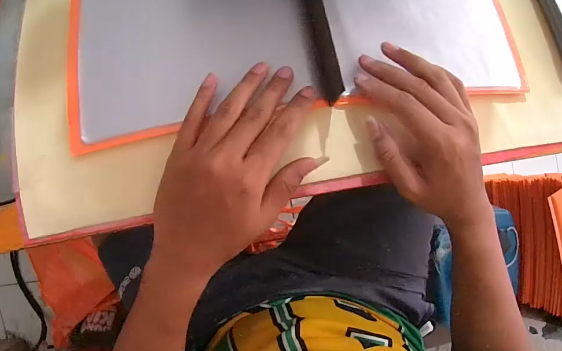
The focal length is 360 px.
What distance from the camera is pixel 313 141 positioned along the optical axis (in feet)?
1.02

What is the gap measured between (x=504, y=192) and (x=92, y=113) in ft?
3.39

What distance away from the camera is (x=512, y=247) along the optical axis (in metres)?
0.67

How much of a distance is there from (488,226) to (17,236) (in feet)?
1.56

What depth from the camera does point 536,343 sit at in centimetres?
61.3

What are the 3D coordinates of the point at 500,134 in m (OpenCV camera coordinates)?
(0.238, -0.050, 0.334)

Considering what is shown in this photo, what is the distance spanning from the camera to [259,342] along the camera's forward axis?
345 mm

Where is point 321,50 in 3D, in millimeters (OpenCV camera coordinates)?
(36, -115, 308)

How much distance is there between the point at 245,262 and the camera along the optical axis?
529mm

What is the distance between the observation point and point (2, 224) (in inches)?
11.39

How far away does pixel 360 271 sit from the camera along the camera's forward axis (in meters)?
0.48

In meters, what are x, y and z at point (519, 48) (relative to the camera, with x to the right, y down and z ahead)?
(0.286, -0.162, 0.342)

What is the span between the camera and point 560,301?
64.4 centimetres

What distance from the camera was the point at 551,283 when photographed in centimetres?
69.7
